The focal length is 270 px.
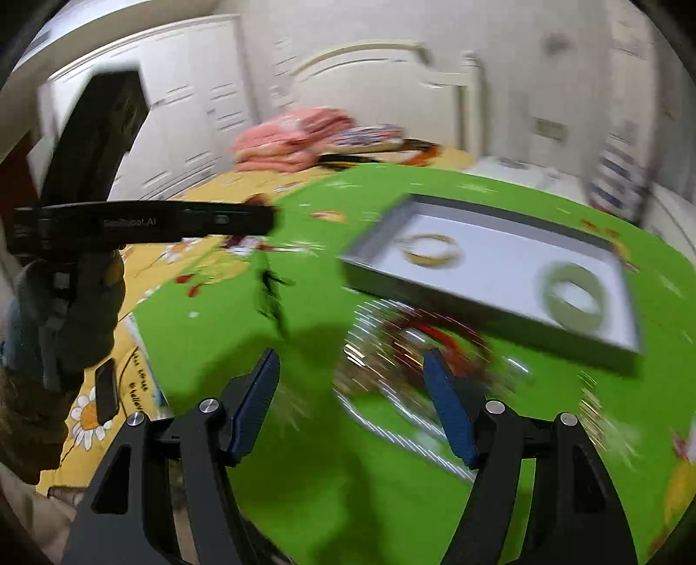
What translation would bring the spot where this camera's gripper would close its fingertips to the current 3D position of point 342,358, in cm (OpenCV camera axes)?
(-0.7, 1.9, 7.4)

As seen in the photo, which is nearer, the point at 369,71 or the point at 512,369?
the point at 512,369

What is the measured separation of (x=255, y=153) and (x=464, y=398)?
1704 mm

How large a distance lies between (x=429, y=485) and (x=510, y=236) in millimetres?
286

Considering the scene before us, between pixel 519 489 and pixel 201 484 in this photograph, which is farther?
pixel 519 489

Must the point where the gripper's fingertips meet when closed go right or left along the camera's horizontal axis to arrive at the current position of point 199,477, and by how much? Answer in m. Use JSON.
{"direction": "left", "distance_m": 0.037}

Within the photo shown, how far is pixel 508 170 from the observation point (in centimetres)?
92.8

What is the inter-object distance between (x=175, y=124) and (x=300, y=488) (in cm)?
246.3

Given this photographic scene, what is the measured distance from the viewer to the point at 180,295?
1.021 feet

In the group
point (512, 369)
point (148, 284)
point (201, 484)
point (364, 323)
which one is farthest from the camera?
point (148, 284)

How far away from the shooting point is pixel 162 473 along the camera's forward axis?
4.9 centimetres

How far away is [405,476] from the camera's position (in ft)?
0.422

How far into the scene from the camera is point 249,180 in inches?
53.38

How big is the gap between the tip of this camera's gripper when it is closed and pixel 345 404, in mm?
62

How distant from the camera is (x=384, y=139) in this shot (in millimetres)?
1040

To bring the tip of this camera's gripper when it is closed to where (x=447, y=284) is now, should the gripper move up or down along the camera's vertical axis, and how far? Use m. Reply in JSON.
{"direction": "up", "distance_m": 0.039}

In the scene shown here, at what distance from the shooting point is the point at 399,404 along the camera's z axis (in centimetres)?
16.3

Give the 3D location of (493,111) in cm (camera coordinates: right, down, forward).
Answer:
(70.5, -86.1, 96.5)

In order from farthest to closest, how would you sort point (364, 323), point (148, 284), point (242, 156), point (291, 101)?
point (291, 101) > point (242, 156) > point (148, 284) > point (364, 323)

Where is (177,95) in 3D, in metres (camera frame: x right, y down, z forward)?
(-1.417, -1.578, 1.423)

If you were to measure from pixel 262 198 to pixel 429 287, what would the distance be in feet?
3.400

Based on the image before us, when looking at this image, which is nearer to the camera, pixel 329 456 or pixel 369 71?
pixel 329 456

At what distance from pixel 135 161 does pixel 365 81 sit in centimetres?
179.6

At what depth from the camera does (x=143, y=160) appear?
4.822 feet

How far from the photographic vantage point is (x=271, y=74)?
1623 mm

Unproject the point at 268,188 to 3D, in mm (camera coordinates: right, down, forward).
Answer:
(-384, -466, 1161)

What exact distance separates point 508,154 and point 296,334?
1373 millimetres
